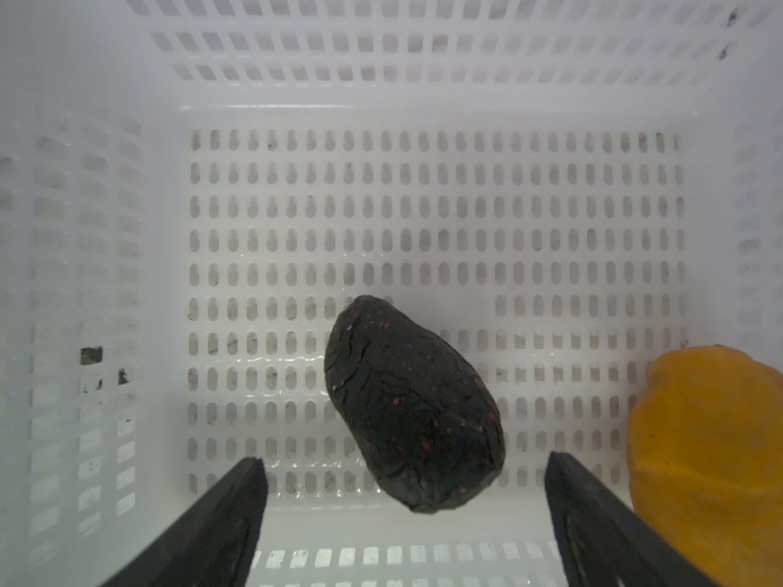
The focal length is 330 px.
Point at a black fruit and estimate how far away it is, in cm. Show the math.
Pixel: (410, 396)
Edge pixels: (353, 435), (470, 365)
Size in pixels = √((470 - 353)² + (435 - 365)²) = 136 px
Actual size ≈ 4.9 cm
Distance = focal length × actual size / size in pixels = 330 × 4.9 / 136 = 11.9 cm
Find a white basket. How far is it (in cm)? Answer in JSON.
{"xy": [592, 178], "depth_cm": 17.5}
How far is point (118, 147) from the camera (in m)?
0.141
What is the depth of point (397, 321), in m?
0.130
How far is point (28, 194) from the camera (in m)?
0.113
